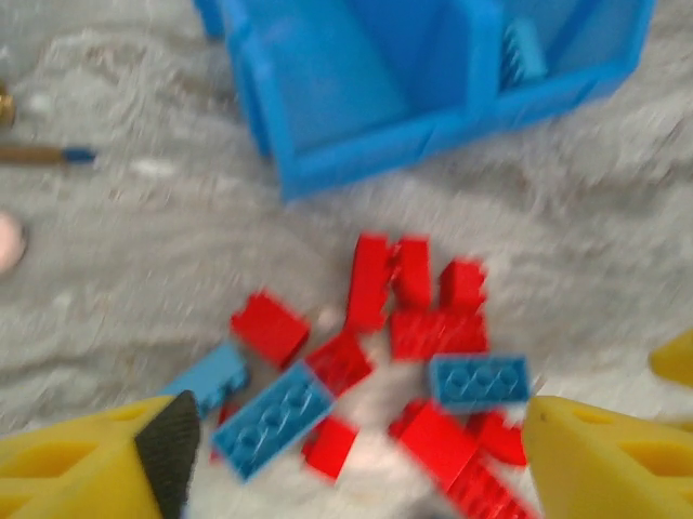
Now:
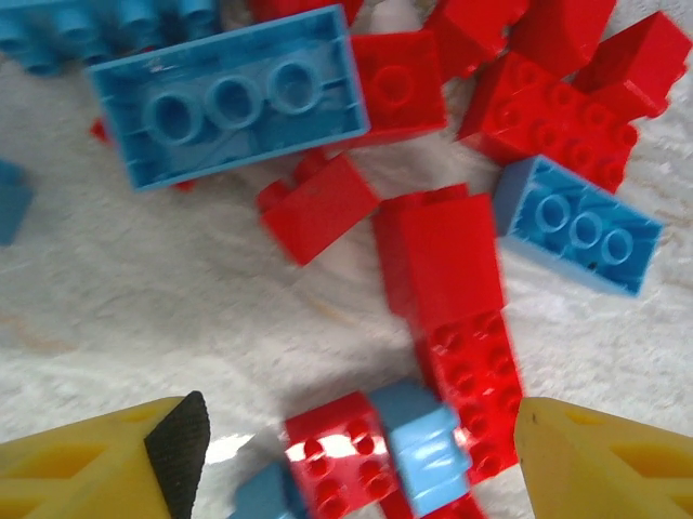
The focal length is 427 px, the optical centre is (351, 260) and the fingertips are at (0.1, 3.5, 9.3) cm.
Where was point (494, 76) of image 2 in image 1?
[394, 325]
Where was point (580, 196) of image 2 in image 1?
[469, 363]
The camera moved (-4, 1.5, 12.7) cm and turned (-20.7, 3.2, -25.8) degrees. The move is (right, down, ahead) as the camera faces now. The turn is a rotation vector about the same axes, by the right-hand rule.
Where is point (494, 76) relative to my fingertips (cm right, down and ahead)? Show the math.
Match in image 1: (394, 325)
Lens distortion: small
With the camera's turn undone = (394, 325) rotated by (20.7, -3.2, 25.8) degrees = (373, 181)
Shift in x = 373 - 494 = -121 px
Pixels from centre = 373 - 351 = 22 px
Depth = (focal length × move right - pixels from centre × move ahead) / shift = (427 × (-4) - 22 × 12.7) / (-121) = (-1708 - 279.4) / (-121) = -1987.4 / (-121) = 16.4 cm
Right of the camera = (x - centre x) × depth / focal length = (494 - 351) × 16.4 / 427 = 5.5 cm
Down from the camera = (y - centre y) × depth / focal length = (76 - 260) × 16.4 / 427 = -7.1 cm
Offset = (right, down, depth) - fingertips = (5.5, -7.1, 16.4) - (0.1, 3.5, 9.3) = (5.4, -10.6, 7.1) cm
Would closing now pinch that exact spot? no
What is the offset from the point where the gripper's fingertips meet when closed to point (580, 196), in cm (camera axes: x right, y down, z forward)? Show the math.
Match in image 1: (469, 363)
Lens distortion: small
With the camera's turn undone = (469, 363) rotated by (20.7, -3.2, 25.8) degrees = (420, 245)
Shift in x = 420 - 580 = -160 px
Pixels from centre = 420 - 351 = 69 px
Depth = (focal length × move right - pixels from centre × move ahead) / shift = (427 × (-4) - 69 × 12.7) / (-160) = (-1708 - 876.3) / (-160) = -2584.3 / (-160) = 16.2 cm
Right of the camera = (x - centre x) × depth / focal length = (580 - 351) × 16.2 / 427 = 8.7 cm
Down from the camera = (y - centre y) × depth / focal length = (196 - 260) × 16.2 / 427 = -2.4 cm
Offset = (right, down, depth) - fingertips = (8.7, -2.4, 16.2) - (0.1, 3.5, 9.3) = (8.6, -5.9, 6.9) cm
Would closing now pinch that exact spot? no
